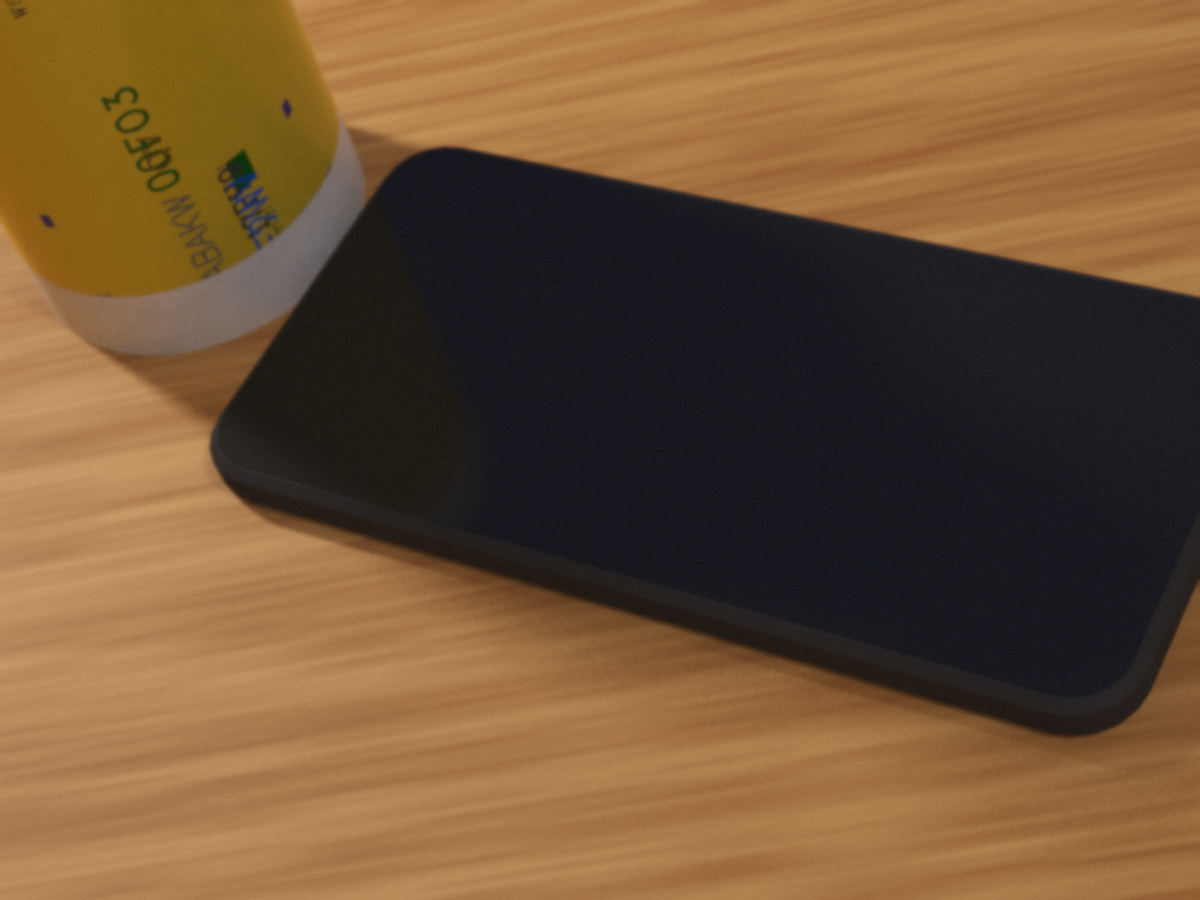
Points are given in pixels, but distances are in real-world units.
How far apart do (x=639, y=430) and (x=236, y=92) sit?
8.4cm

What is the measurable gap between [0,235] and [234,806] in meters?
0.140

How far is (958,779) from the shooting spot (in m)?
0.350

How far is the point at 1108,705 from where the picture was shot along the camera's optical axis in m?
0.344

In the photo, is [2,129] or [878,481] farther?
[2,129]

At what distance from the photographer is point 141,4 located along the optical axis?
386 mm

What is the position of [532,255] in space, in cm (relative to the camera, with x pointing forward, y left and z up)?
(42.0, 1.1, 3.2)

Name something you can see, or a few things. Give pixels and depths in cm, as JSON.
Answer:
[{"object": "phone", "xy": [750, 429], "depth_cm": 38.6}]

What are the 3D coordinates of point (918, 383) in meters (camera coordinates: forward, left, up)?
(0.384, -0.047, 0.010)

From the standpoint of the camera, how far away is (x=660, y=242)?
0.415 metres

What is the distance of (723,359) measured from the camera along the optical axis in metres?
0.396

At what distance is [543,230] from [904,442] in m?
0.078

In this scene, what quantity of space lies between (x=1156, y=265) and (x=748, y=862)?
0.385 feet

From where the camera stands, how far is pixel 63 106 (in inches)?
15.49

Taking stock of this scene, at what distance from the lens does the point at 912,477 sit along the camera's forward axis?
14.71 inches

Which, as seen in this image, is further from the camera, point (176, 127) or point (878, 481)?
point (176, 127)

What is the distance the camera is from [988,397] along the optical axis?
38.0 centimetres

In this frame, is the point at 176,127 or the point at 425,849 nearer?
the point at 425,849
